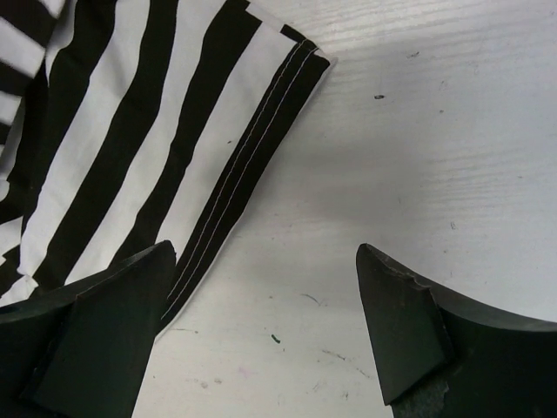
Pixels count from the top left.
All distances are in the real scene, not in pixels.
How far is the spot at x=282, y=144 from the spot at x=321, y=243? 2.3 in.
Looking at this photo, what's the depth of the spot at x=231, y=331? 9.5 in.
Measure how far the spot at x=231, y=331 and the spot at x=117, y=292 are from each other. 6.2 in.
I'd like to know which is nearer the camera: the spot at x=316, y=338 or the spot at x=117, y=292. The spot at x=117, y=292.
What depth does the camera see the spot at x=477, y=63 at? 5.6 in.
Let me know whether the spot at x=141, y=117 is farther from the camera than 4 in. Yes.
